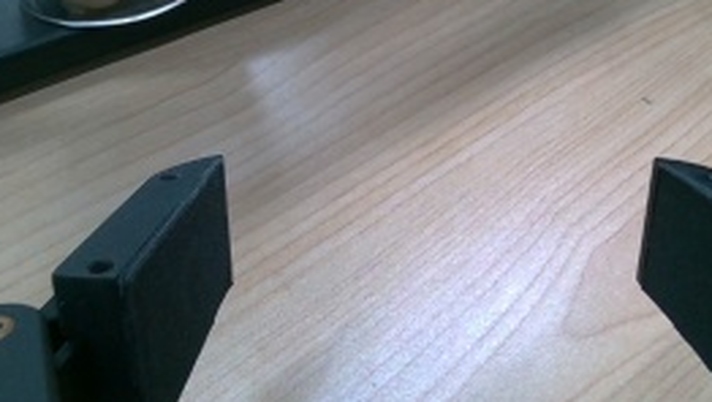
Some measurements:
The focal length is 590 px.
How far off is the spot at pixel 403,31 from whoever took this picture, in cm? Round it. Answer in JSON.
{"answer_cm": 17}
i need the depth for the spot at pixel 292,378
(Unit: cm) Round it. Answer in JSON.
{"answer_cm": 11}
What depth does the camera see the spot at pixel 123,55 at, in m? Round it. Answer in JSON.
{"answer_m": 0.17}
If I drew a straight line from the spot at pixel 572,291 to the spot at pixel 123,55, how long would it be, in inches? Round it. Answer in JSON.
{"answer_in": 5}
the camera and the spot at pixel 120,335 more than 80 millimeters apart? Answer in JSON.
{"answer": false}
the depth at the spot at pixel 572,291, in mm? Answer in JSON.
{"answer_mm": 114}
